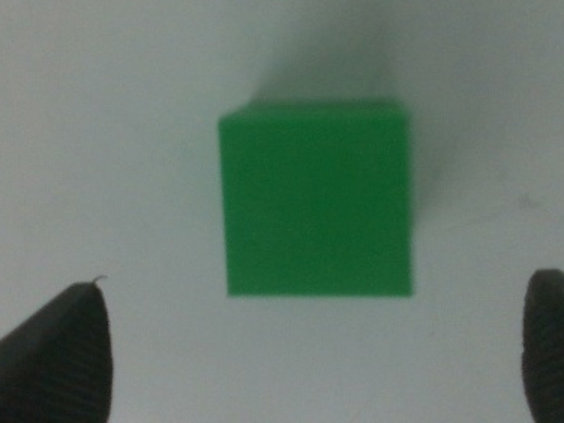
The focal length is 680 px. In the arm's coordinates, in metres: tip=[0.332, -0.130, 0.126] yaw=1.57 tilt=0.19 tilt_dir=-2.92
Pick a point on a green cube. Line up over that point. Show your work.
Green cube: pixel (315, 177)
Spot straight below the gripper: (319, 227)
Error right in the picture ≈ -0.001 m
Error up in the picture ≈ 0.014 m
Picture right, in the arm's axes = (cos(yaw), sin(yaw)) = (cos(1.57), sin(1.57)) = (0.001, 1.000)
Picture up, in the arm's axes = (-sin(yaw), cos(yaw)) = (-1.000, 0.001)
Move = error right * picture right + error up * picture up = -0.001 * (0.001, 1.000) + 0.014 * (-1.000, 0.001) = (-0.014, -0.001) m
New position = tip + move = (0.332, -0.130) + (-0.014, -0.001) = (0.318, -0.131) m
Length of the move = sqrt((-0.014)^2 + (-0.001)^2) = 0.014 m
Lined up already (within 0.02 m)? 0.014 < 0.02, so yes
